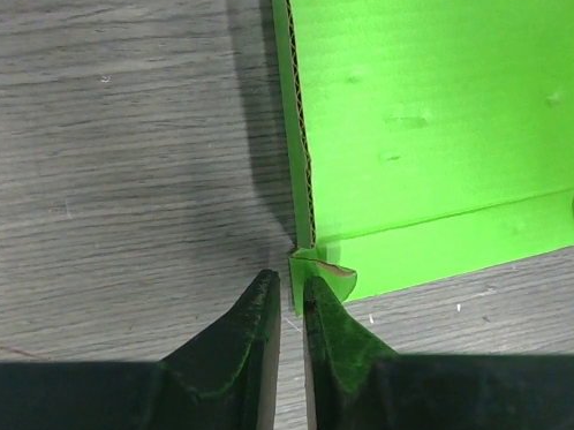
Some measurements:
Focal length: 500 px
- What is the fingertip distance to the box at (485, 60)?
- 87 mm
